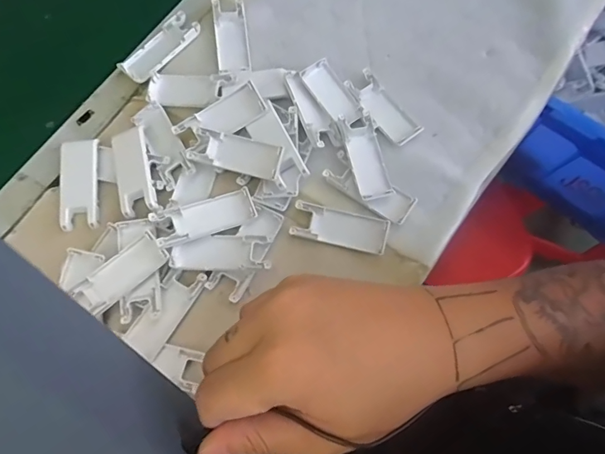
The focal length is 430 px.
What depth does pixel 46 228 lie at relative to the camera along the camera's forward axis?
1.618 ft

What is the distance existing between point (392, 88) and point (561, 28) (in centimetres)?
24.4

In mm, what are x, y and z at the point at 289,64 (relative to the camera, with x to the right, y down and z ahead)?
(-15, -201, 533)

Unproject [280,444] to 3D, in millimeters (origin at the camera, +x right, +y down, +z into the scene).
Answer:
(-10, 105, 207)

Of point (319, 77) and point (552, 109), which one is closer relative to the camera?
point (319, 77)

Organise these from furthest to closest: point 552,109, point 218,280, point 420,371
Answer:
point 552,109 → point 218,280 → point 420,371

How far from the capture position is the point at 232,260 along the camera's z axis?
46.1 cm

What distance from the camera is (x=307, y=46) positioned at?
536mm

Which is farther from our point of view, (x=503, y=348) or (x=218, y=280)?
(x=218, y=280)

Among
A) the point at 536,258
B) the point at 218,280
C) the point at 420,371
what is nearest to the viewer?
the point at 420,371

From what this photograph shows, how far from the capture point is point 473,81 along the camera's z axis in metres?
0.51

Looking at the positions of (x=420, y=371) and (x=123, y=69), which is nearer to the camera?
(x=420, y=371)

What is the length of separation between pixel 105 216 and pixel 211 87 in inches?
7.40

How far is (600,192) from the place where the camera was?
2.073 ft

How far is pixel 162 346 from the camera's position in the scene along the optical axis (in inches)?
17.63

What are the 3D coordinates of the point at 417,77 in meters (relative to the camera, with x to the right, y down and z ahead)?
(0.141, -0.184, 0.517)

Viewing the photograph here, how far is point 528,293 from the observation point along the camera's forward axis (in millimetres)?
237

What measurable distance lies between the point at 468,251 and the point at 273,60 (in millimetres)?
406

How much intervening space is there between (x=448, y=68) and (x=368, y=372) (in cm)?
44.8

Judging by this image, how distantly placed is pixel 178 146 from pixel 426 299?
0.37 metres

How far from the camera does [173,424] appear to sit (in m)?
0.21

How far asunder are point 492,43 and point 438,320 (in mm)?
450

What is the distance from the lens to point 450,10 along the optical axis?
0.54 m
